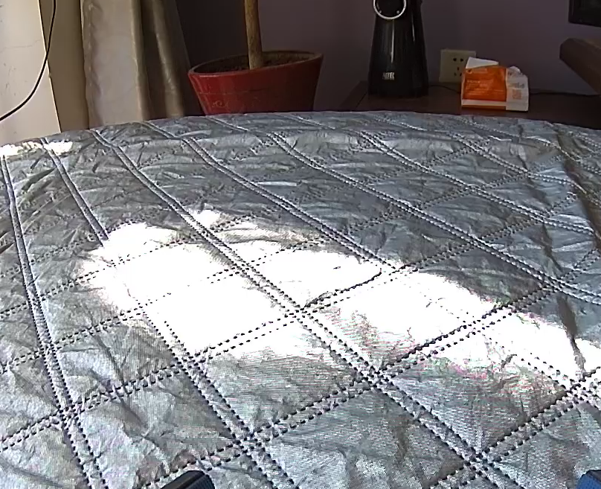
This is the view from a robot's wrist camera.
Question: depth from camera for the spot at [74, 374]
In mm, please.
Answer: 190 mm

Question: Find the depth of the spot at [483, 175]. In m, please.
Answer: 0.322 m

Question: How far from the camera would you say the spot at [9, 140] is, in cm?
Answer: 105.8 cm

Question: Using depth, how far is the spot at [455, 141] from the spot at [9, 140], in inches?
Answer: 41.4 in

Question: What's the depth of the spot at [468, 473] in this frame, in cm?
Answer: 13.1 cm

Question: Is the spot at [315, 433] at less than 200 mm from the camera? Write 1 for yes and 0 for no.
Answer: 1

